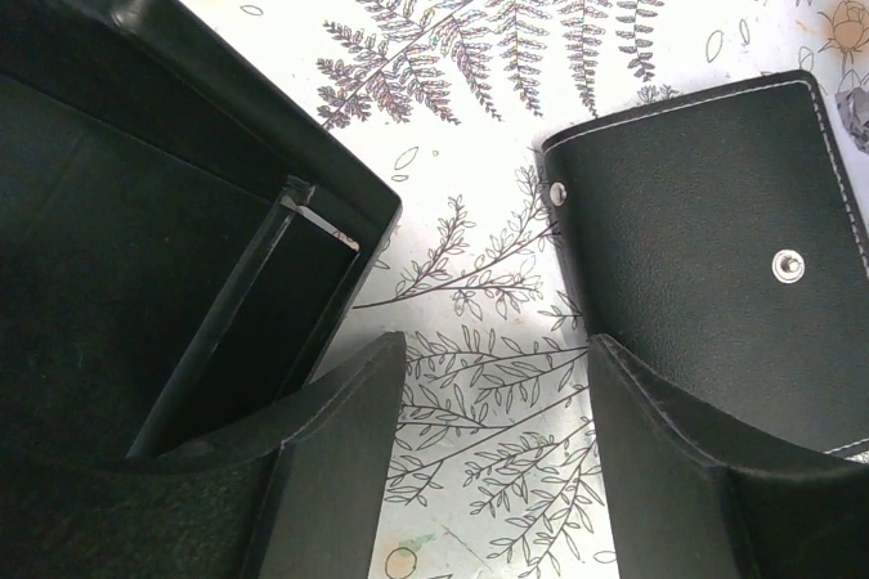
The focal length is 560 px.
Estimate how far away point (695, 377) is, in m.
0.14
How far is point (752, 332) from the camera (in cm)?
14.5
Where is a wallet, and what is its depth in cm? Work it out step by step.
Pixel: (717, 260)
Endpoints: (588, 327), (868, 244)
Apparent size = √((868 - 588)² + (327 - 244)²) = 292 px
Physical size ≈ 7.9 cm
Distance = focal length · physical size / apparent size = 560 · 7.9 / 292 = 15.2 cm
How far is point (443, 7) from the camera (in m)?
0.17
